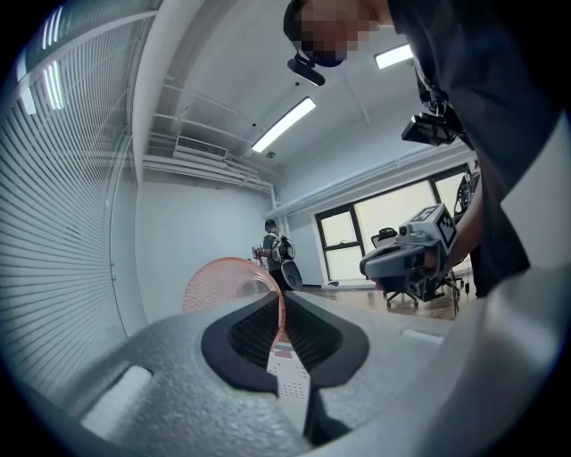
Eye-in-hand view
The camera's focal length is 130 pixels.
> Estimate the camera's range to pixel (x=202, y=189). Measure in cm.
about 244.3 centimeters
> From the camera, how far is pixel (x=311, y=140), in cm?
about 269.5 centimeters
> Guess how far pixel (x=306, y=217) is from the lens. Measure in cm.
about 335.3 centimeters
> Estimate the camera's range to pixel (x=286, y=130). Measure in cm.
about 234.3 centimeters
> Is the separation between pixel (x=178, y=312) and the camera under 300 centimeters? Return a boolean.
true
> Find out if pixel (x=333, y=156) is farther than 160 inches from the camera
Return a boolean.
false
